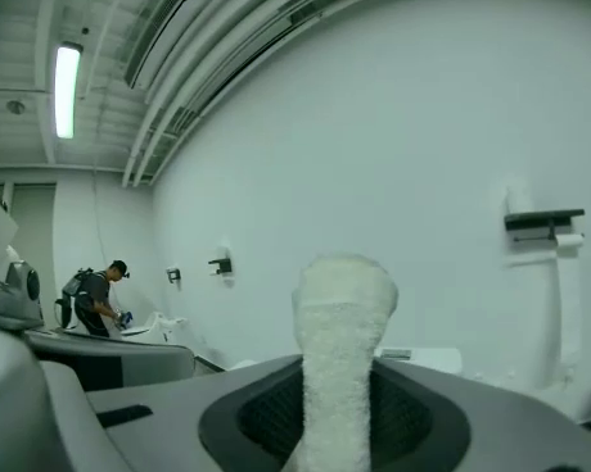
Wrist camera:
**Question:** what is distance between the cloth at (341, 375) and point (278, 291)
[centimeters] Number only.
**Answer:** 108.4

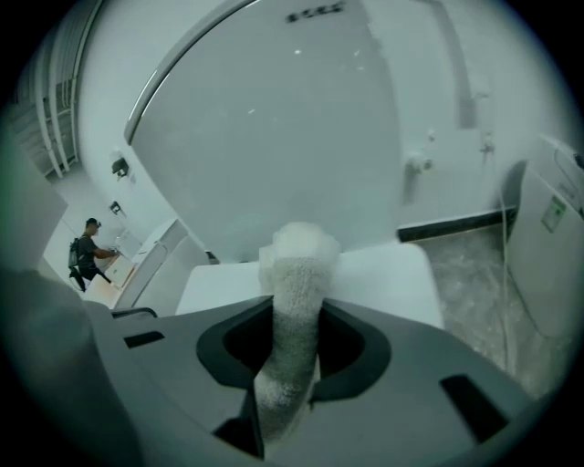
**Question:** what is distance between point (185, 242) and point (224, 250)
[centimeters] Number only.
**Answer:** 36.8

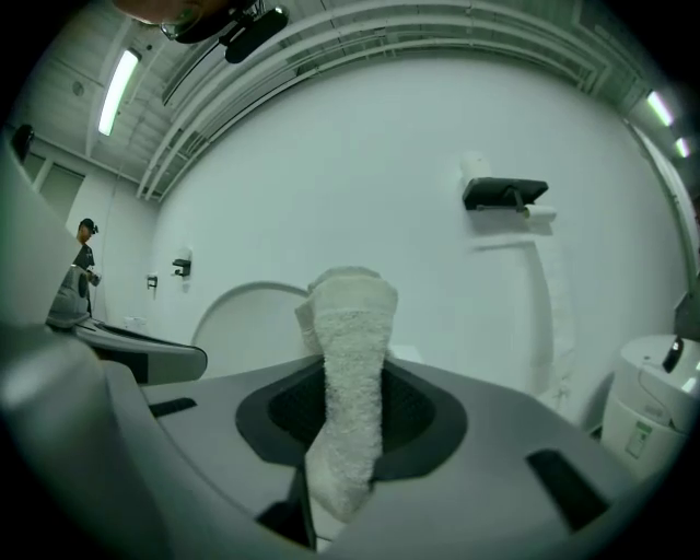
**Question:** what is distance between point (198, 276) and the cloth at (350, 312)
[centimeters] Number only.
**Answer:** 112.2

